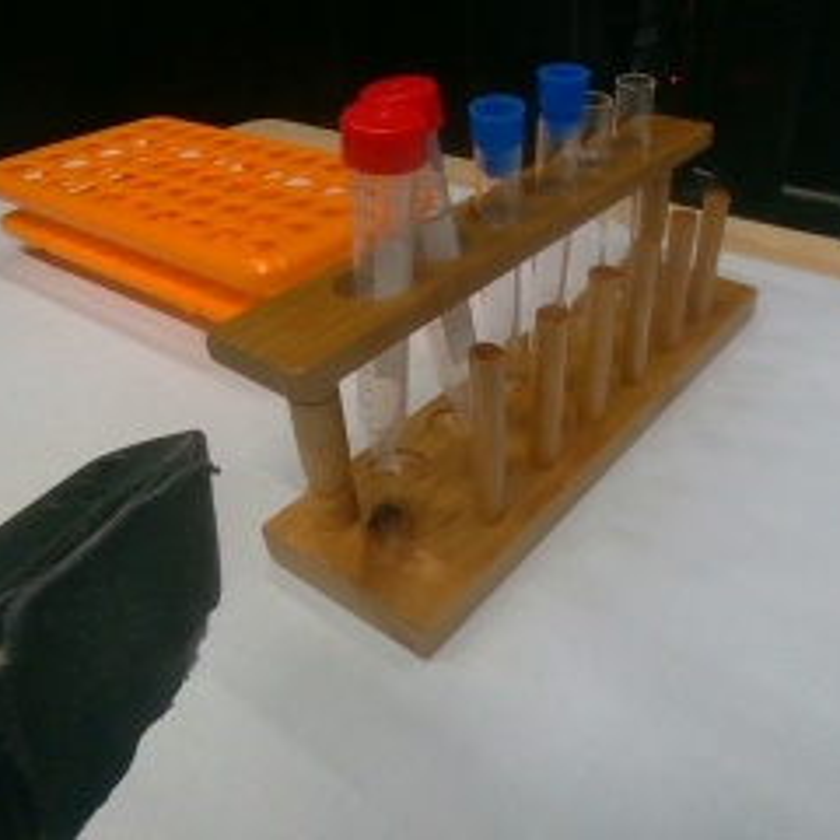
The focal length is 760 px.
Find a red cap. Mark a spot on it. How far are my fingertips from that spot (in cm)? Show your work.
Where the fingertips would meet: pixel (566, 463), depth ≈ 11.2 cm
Red cap: pixel (386, 131), depth ≈ 18.9 cm
Ahead = object depth − fingertip depth = 18.9 − 11.2 = 7.7 cm
Right of the fingertips ≈ -3.8 cm
Down from the fingertips ≈ -7.8 cm
Straight-line distance = √(ahead² + right² + down²) = √(7.7² + (-3.8)² + (-7.8)²) = 11.6 cm
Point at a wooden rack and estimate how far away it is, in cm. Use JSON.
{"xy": [407, 540], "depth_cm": 23.0}
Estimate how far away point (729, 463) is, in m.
0.278
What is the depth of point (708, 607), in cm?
22.5
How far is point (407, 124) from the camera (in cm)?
19.2
